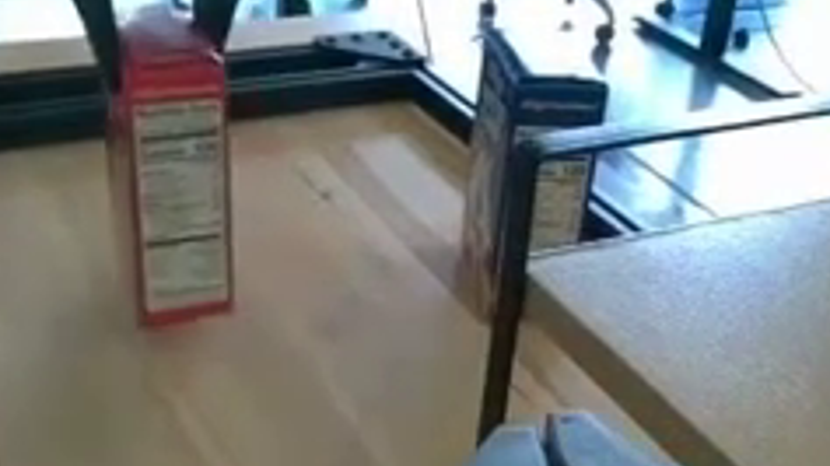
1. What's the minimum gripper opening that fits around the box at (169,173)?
4.6 cm, roughly.
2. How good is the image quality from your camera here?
The picture is blurry and low in detail, with the background washed out by bright light.
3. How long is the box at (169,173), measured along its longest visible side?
It's about 13.8 cm long.
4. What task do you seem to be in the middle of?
A dark gripper seems to be picking up or setting down a red box on a wooden tabletop.
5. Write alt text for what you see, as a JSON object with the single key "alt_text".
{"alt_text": "A red box and a dark box with printed panels standing on a wooden table with a black frame."}
